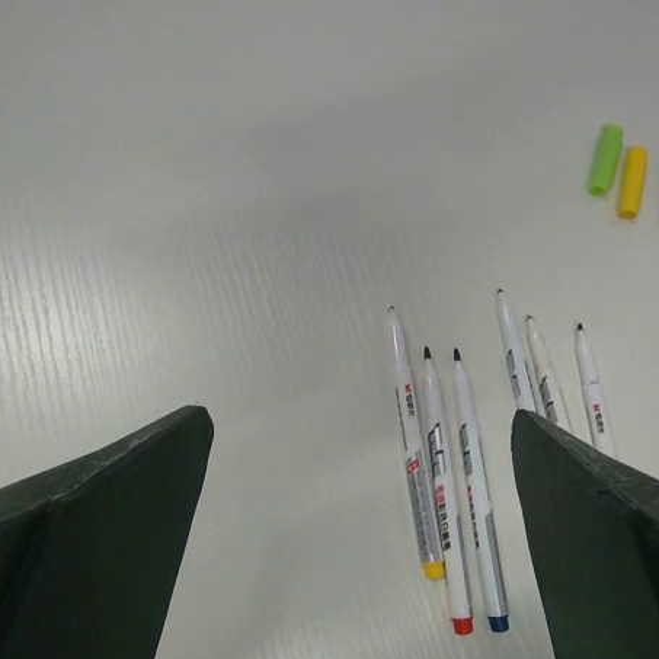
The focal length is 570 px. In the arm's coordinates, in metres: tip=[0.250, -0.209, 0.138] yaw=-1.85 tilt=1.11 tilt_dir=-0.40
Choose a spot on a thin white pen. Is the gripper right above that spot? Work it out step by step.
Thin white pen: at (594, 396)
Going straight down, the gripper lands at: (326, 451)
Offset right in the picture ≈ 0.137 m
Offset up in the picture ≈ 0.029 m
Picture right, in the arm's axes = (cos(yaw), sin(yaw)) = (cos(-1.85), sin(-1.85)) = (-0.276, -0.961)
Picture up, in the arm's axes = (-sin(yaw), cos(yaw)) = (0.961, -0.276)
Move = offset right × picture right + offset up × picture up = 0.137 × (-0.276, -0.961) + 0.029 × (0.961, -0.276) = (-0.010, -0.140) m
Target = tip + move = (0.250, -0.209) + (-0.010, -0.140) = (0.240, -0.349) m
Distance to move = √((-0.010)² + (-0.140)²) = 0.140 m
Lined up (within 0.02 m)? 0.140 ≥ 0.02, so no
